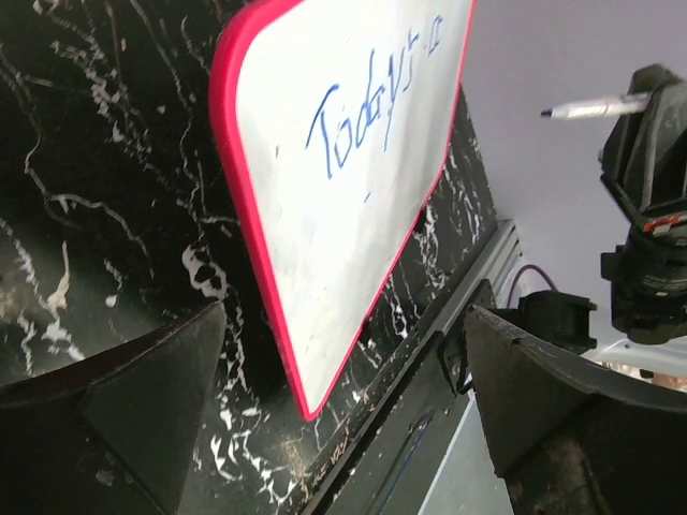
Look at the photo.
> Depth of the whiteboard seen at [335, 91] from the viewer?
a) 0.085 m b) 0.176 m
b
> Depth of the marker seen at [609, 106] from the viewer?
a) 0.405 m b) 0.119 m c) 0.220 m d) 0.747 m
c
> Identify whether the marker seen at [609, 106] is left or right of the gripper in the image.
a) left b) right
b
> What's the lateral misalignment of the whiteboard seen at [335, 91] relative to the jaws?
Left: 0.003 m.
